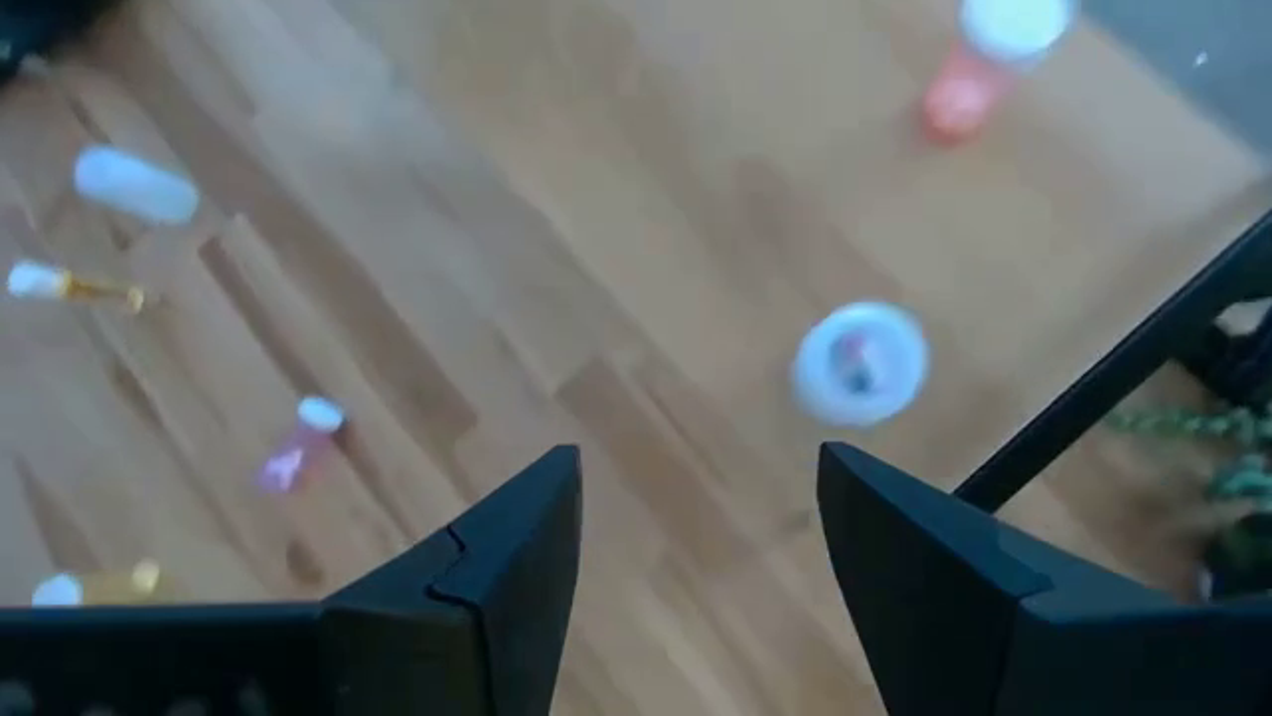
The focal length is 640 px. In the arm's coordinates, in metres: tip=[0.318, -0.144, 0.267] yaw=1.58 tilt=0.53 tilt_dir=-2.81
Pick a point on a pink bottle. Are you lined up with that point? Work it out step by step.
Pink bottle: at (320, 416)
Where the gripper would land: (753, 455)
Gap right in the picture ≈ -0.268 m
Gap up in the picture ≈ 0.024 m
Picture right, in the arm's axes = (cos(yaw), sin(yaw)) = (cos(1.58), sin(1.58)) = (-0.009, 1.000)
Picture up, in the arm's axes = (-sin(yaw), cos(yaw)) = (-1.000, -0.009)
Move = gap right * picture right + gap up * picture up = -0.268 * (-0.009, 1.000) + 0.024 * (-1.000, -0.009) = (-0.022, -0.268) m
Goal = tip + move = (0.318, -0.144) + (-0.022, -0.268) = (0.296, -0.412) m
Length of the move = sqrt((-0.022)^2 + (-0.268)^2) = 0.269 m
Lined up (within 0.02 m)? 0.269 >= 0.02, so no
